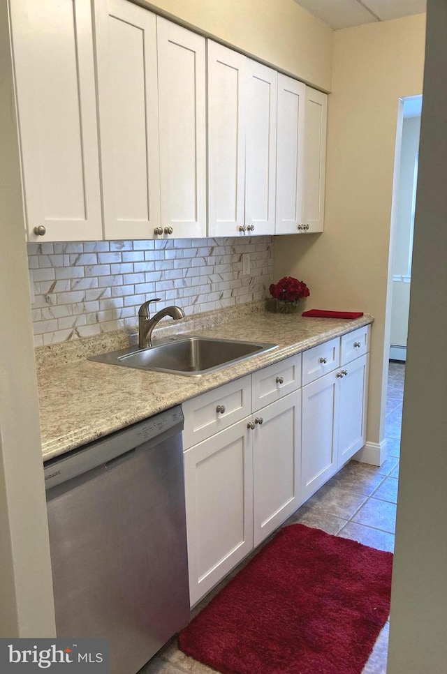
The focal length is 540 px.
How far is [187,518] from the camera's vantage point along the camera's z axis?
187 centimetres

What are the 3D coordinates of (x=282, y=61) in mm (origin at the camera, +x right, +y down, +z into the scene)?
(296, -1387, 2707)

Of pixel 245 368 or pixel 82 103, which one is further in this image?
pixel 245 368

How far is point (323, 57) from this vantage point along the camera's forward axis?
3.08 m

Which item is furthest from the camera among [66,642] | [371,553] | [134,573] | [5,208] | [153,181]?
[371,553]

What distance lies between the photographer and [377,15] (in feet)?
9.50

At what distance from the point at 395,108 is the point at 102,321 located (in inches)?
80.4

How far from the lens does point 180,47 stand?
2104 mm

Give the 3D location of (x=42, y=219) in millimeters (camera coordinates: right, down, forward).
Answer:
(-549, -358, 1640)

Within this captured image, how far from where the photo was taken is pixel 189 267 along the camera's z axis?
280cm

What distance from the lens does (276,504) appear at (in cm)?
249

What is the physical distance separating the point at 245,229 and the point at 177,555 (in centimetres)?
152

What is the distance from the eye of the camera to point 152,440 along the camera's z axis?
166cm

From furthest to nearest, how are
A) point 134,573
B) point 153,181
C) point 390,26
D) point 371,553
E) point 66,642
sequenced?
point 390,26, point 371,553, point 153,181, point 134,573, point 66,642

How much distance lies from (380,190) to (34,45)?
2152 millimetres

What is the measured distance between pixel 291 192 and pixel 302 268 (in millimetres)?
632

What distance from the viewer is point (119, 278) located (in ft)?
7.75

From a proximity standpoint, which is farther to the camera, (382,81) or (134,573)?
(382,81)

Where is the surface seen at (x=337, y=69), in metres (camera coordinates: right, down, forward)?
(0.67, -1.57, 3.16)

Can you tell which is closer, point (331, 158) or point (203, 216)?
point (203, 216)

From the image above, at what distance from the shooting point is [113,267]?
2.33 m

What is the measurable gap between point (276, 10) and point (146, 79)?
1.09 metres

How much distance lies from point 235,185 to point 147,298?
0.67 m
